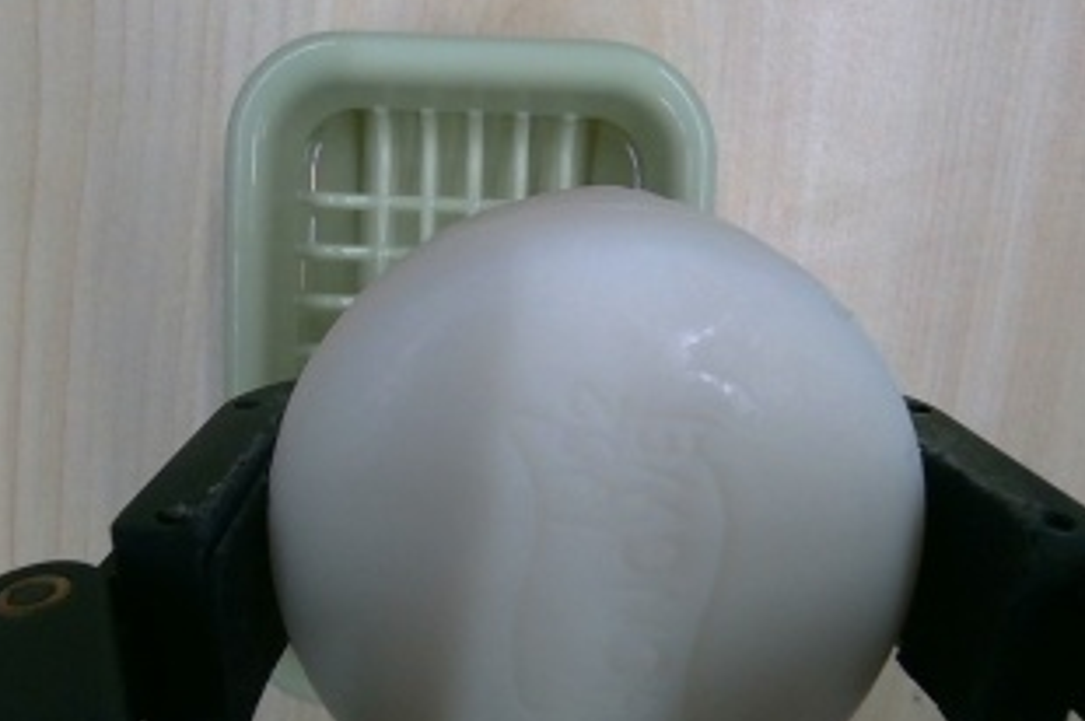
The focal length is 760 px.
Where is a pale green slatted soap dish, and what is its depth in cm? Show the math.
Position in the image: (397, 127)
Edge pixels: (229, 235), (661, 60)
Size in pixels = √((661 - 229)² + (235 - 60)²) = 466 px
Physical size ≈ 8.1 cm
Distance from the camera = focal length × physical size / size in pixels = 760 × 8.1 / 466 = 13.2 cm
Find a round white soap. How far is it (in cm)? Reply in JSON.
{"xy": [600, 463], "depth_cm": 6.6}
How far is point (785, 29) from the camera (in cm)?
15.6
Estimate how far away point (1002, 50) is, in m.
0.157
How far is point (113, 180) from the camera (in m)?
0.160
